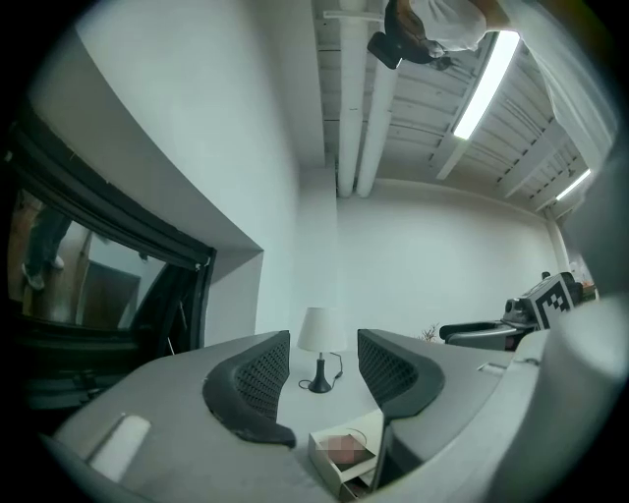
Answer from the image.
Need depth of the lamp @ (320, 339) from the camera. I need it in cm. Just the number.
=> 49.6
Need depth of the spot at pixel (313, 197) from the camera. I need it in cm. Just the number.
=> 145.6
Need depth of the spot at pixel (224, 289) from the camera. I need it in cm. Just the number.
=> 60.8
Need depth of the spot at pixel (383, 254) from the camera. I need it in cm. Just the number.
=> 137.8
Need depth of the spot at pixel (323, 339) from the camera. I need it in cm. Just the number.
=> 49.6
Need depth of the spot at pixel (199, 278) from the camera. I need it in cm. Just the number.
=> 56.1
